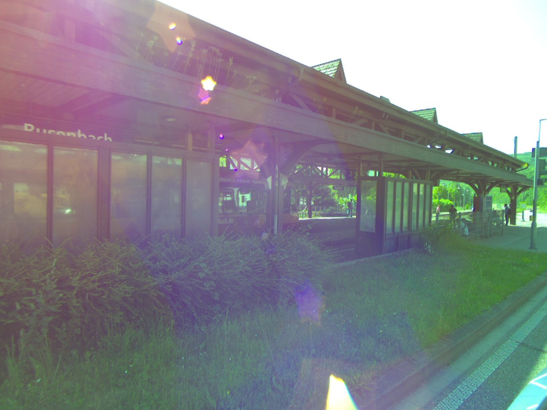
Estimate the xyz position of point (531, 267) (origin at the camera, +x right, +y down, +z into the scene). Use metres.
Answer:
(5.50, 1.29, 8.22)

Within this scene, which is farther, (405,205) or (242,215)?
(242,215)

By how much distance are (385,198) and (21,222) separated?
1149 centimetres

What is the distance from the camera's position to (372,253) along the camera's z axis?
429 inches

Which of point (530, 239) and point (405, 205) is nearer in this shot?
point (405, 205)

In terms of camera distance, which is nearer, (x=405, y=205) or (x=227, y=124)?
(x=227, y=124)

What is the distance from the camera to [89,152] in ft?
14.5

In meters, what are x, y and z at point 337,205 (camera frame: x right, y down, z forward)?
(7.10, -0.01, 41.25)

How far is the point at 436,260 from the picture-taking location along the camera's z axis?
29.3 feet

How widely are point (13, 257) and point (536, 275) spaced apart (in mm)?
8692

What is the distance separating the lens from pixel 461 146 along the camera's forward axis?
64.8ft

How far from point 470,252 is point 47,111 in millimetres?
10376

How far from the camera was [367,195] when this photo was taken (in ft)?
36.1

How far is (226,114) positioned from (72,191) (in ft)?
7.69

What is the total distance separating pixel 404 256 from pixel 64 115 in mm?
8031

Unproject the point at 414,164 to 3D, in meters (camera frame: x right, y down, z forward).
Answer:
(5.26, -1.48, 14.04)

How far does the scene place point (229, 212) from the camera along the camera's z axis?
18.1 meters

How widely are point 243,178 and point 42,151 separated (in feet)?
48.3

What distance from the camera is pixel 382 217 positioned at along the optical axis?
10713mm

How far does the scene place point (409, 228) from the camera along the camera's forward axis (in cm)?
1192

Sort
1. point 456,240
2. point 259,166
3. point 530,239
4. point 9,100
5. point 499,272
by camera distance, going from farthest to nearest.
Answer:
point 530,239, point 456,240, point 259,166, point 499,272, point 9,100

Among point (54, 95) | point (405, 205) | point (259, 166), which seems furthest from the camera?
point (405, 205)

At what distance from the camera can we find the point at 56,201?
165 inches
